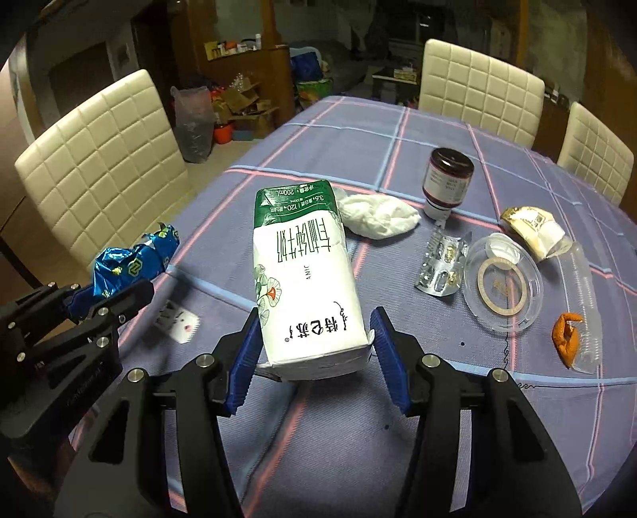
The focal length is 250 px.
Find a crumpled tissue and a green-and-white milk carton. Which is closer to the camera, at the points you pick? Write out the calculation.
Crumpled tissue: at (378, 215), depth ≈ 20.4 cm
Green-and-white milk carton: at (307, 286), depth ≈ 10.5 cm
Compare the depths: 10.5 < 20.4
Answer: green-and-white milk carton
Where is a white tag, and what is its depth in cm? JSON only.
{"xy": [178, 322], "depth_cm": 17.0}
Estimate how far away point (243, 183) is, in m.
0.284
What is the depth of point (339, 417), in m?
0.127
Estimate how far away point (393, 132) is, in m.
0.370
